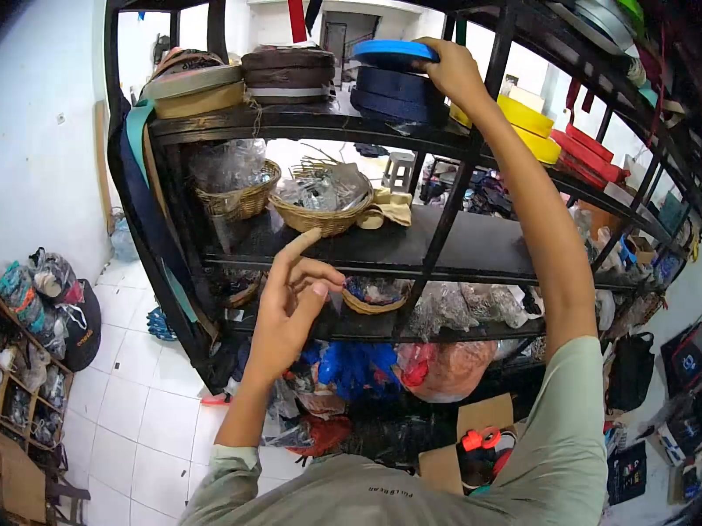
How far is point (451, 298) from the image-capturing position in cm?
77.0

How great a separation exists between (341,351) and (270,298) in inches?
21.39

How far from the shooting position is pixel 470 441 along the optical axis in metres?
0.747

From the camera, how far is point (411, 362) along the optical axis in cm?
75.2

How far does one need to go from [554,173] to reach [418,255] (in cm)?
33.3

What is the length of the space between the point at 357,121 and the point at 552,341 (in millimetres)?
356

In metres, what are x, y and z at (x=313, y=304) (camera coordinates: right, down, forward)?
(-0.034, 0.038, 0.243)

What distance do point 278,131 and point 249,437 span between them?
41.9 centimetres

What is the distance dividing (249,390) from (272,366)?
55 millimetres

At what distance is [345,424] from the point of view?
1.222 m

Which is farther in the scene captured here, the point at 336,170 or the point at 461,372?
the point at 461,372

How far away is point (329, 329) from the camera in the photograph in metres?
0.749

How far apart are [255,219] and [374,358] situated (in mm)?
508

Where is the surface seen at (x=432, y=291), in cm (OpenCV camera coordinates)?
(21.2, 7.3, 68.3)

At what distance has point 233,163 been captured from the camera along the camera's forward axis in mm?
528

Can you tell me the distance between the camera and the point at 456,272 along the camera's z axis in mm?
552

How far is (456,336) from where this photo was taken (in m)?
0.790

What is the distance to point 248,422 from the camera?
11.02 inches

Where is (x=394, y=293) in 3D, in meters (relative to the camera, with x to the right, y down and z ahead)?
(0.111, 0.077, 0.687)
